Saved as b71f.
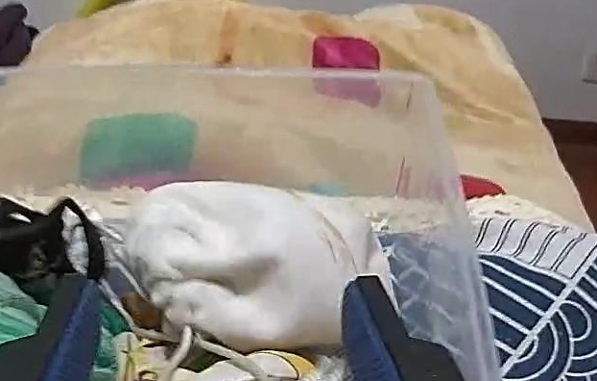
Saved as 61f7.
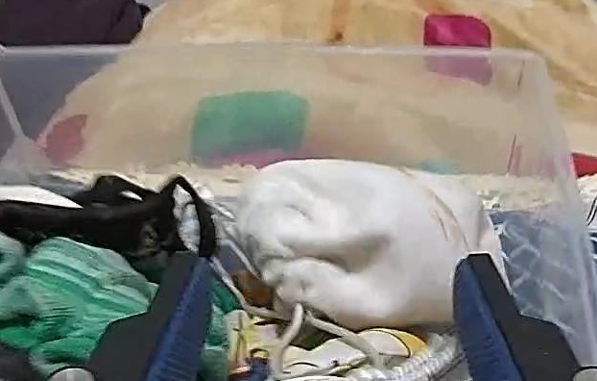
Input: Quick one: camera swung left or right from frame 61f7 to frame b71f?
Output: Right.
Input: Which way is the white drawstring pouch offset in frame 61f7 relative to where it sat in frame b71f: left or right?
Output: Right.
